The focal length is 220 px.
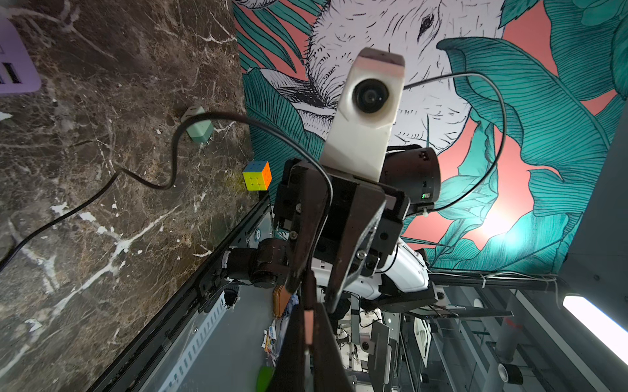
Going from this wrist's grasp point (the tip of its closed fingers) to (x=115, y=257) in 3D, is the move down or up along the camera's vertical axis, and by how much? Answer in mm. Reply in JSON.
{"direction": "down", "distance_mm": 24}

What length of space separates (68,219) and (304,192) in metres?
0.243

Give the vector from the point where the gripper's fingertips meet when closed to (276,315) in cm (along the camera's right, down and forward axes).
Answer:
(-11.6, 37.0, 69.6)

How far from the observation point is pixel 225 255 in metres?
0.465

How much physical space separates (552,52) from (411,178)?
0.632 m

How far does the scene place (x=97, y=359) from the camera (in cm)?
23.7

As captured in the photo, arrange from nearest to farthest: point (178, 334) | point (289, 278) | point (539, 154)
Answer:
point (289, 278) → point (178, 334) → point (539, 154)

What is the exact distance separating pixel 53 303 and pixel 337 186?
0.277 meters

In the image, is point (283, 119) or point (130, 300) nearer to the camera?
point (130, 300)

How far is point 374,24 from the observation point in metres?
0.572

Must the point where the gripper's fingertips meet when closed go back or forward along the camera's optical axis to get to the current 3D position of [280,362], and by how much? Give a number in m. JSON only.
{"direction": "back", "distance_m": 0.031}

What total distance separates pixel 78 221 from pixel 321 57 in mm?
609

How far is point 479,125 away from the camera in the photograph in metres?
0.596

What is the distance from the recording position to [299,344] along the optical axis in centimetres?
7.0

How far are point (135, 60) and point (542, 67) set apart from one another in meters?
0.843

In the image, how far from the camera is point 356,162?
17.5cm

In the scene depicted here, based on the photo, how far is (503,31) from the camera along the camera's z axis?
0.530 metres

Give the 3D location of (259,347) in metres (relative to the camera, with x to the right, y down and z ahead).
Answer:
(-0.147, 0.446, 0.666)

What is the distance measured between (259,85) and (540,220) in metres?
0.911

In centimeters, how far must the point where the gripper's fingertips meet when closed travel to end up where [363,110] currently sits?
11.7

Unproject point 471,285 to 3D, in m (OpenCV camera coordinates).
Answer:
(0.545, 0.299, 0.735)

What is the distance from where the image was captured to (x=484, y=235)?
0.688m

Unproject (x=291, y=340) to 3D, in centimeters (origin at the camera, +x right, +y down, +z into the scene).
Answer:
(-0.5, 4.6, 7.2)

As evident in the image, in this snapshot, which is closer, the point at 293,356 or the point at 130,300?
the point at 293,356

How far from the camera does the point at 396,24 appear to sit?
0.563 m

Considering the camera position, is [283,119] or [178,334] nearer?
[178,334]

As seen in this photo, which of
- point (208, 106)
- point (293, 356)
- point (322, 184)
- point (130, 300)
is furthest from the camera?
point (208, 106)
